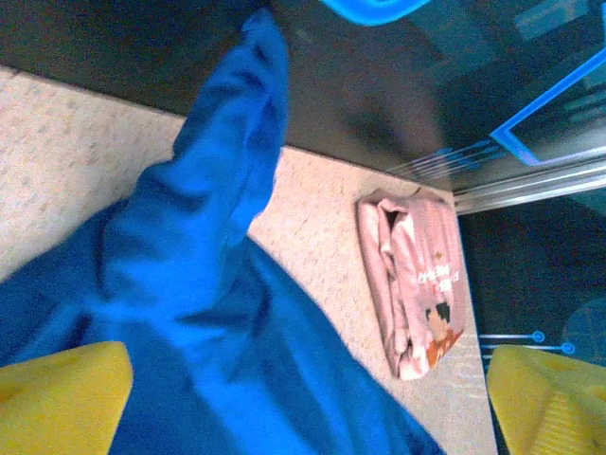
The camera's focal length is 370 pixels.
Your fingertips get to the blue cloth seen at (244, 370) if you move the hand 1.6 inches to the left, 4.8 inches down and 4.2 inches forward.
